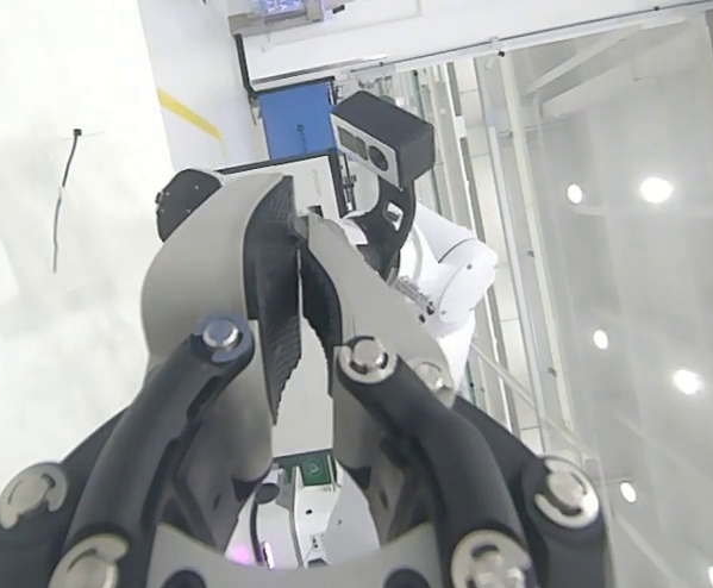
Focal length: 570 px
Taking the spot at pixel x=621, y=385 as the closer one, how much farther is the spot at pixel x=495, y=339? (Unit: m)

Depth-wise, the spot at pixel x=495, y=339 exceeds the spot at pixel x=621, y=385 by 1.36 meters.

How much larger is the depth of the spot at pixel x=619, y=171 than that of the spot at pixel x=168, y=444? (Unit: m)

The range offset of the spot at pixel x=619, y=171 beyond the spot at pixel x=168, y=444 is 3.75 meters.

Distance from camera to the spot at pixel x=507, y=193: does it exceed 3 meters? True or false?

true

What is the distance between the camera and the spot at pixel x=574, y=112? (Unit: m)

The camera sees the spot at pixel x=574, y=112 at a depth of 4.10 meters.

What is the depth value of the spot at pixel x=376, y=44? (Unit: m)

In camera coordinates, the spot at pixel x=376, y=44 has a depth of 3.17 meters.

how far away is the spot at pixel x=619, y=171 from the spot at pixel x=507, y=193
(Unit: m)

The spot at pixel x=507, y=193 and the spot at pixel x=619, y=171 are 1.43 meters apart.

